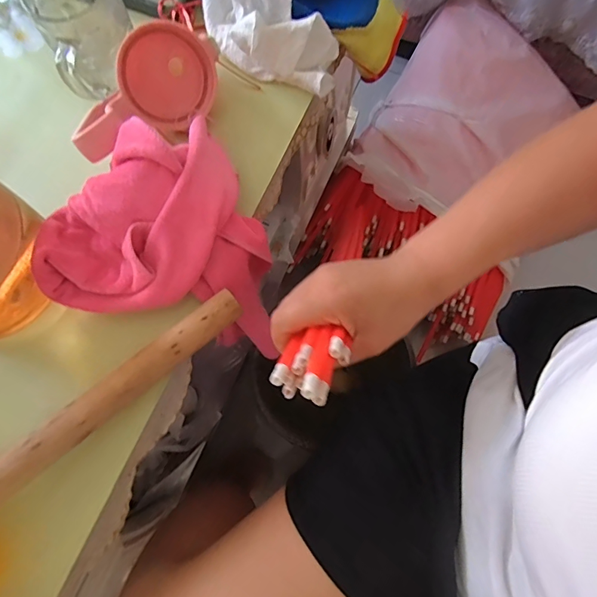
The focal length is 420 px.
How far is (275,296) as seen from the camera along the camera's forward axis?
0.80m

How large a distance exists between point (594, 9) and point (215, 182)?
2.707 ft

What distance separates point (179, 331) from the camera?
0.33 metres

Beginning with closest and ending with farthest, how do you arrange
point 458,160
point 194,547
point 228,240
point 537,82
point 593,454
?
point 593,454 < point 228,240 < point 194,547 < point 458,160 < point 537,82

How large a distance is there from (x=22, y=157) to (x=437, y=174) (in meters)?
0.61

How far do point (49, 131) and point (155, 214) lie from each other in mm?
265

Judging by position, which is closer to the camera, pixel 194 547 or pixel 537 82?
pixel 194 547

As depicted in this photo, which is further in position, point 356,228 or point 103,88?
point 356,228

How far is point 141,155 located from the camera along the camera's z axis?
31.4cm

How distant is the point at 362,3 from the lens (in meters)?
0.45

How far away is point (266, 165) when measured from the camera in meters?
0.41

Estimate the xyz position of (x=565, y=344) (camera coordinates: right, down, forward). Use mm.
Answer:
(211, 36, 328)

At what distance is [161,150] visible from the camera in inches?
12.51

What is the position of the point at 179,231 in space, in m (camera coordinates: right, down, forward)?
(-0.094, -0.053, 0.329)

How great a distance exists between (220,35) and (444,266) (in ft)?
1.09

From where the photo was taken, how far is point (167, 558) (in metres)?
0.39

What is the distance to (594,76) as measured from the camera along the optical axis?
34.36 inches

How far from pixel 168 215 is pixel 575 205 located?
1.012 ft

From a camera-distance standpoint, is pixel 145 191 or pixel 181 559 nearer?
pixel 145 191

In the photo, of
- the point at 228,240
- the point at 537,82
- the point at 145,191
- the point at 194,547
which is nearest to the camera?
the point at 145,191

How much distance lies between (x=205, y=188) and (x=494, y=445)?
0.31 meters

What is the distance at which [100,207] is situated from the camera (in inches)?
12.70

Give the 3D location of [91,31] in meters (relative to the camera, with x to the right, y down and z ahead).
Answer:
(-0.179, -0.231, 0.359)
